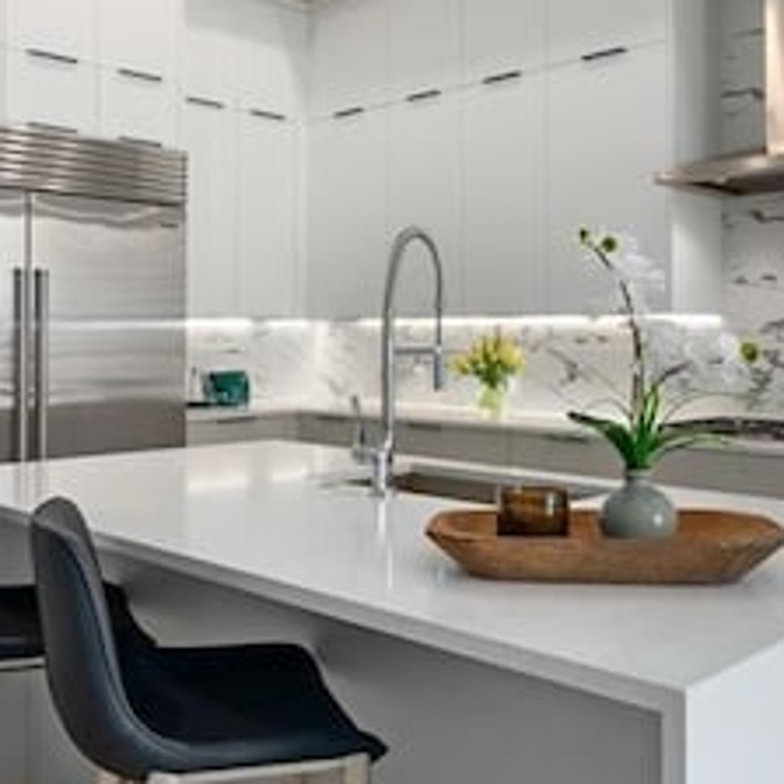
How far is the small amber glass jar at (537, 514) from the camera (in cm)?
167.3
